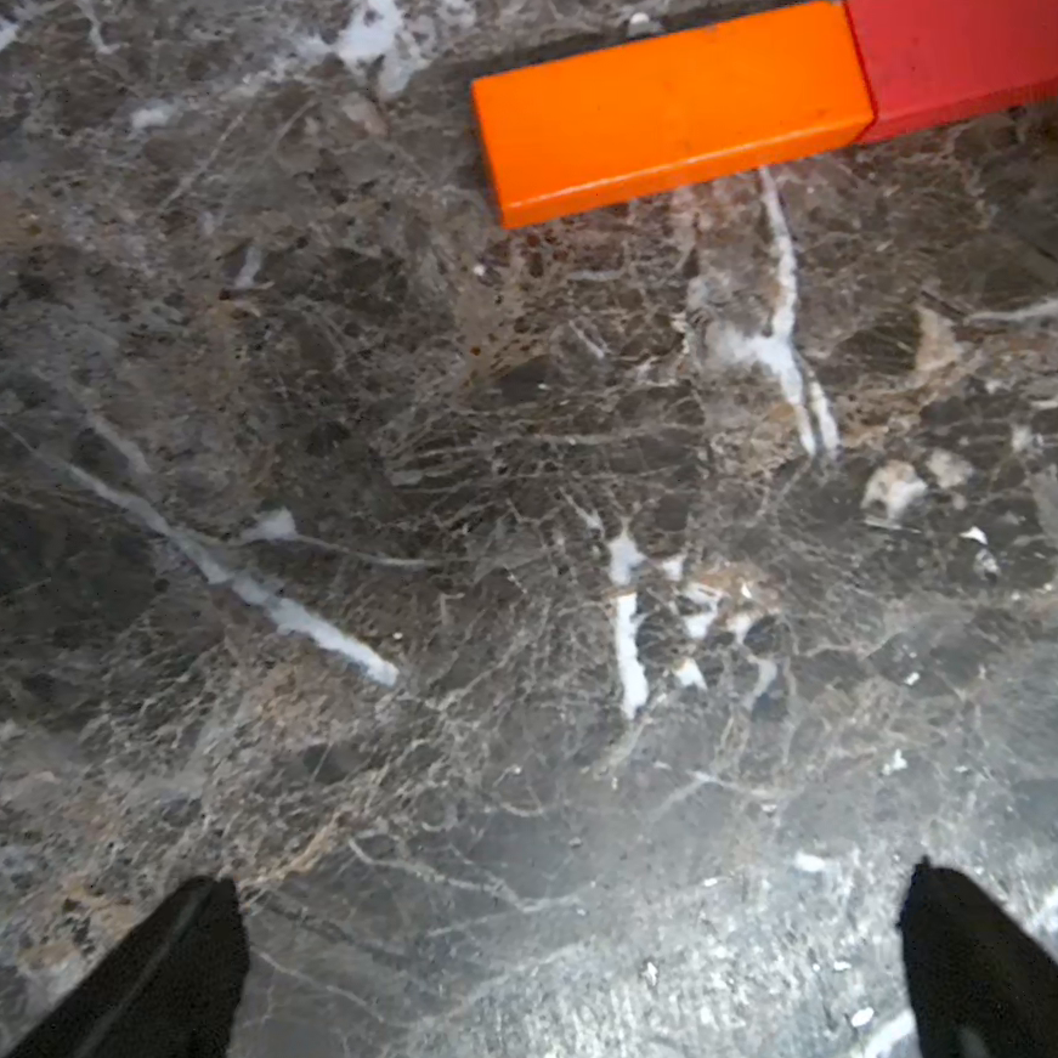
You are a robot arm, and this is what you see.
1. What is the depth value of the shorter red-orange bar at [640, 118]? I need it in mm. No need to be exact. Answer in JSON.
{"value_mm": 184}
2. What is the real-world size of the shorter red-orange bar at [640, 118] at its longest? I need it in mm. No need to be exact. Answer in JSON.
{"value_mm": 89}
